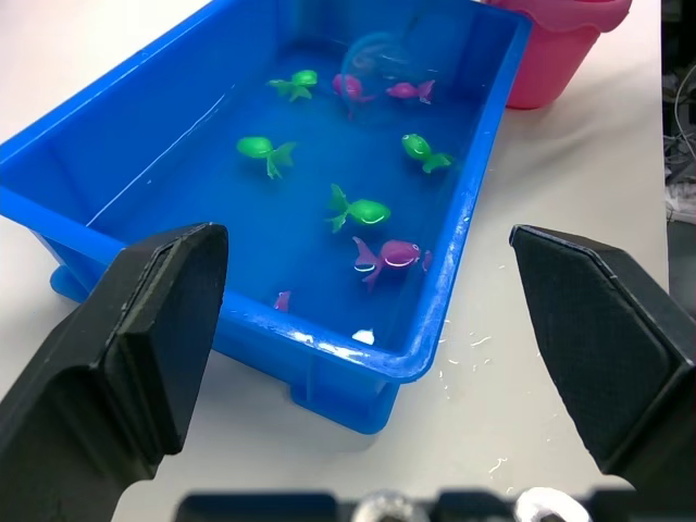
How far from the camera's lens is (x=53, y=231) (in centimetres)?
16.9

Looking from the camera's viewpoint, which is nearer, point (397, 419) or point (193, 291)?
point (193, 291)

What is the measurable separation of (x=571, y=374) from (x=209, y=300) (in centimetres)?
6.9

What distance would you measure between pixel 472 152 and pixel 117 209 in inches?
7.81

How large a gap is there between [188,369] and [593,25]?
1.207 ft

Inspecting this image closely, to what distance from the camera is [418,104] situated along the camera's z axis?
0.348m

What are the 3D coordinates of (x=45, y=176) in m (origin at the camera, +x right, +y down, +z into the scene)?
(-0.140, -0.038, 0.196)

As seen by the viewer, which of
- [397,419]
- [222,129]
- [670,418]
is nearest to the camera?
[670,418]

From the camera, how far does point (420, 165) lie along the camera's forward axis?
30.6 cm

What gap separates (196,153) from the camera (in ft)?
0.918

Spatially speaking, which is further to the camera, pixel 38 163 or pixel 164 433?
pixel 38 163

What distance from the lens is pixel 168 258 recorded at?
6.9cm

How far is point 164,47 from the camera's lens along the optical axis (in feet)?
0.771

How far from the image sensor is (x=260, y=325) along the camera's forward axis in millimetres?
157

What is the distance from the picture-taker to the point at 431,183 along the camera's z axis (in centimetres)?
29.6

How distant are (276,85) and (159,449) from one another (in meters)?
0.315

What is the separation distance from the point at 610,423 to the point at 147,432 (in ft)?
0.235

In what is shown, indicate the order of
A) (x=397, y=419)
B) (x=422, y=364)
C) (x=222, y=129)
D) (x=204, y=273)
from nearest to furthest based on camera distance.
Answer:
1. (x=204, y=273)
2. (x=422, y=364)
3. (x=397, y=419)
4. (x=222, y=129)

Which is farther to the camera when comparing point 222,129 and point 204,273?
point 222,129

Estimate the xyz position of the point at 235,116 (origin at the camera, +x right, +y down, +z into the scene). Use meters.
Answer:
(-0.079, -0.100, 0.304)

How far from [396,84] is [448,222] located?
0.641 feet

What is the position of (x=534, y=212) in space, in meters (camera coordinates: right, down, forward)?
(0.142, -0.034, 0.321)

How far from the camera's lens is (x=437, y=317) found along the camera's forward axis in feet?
0.537
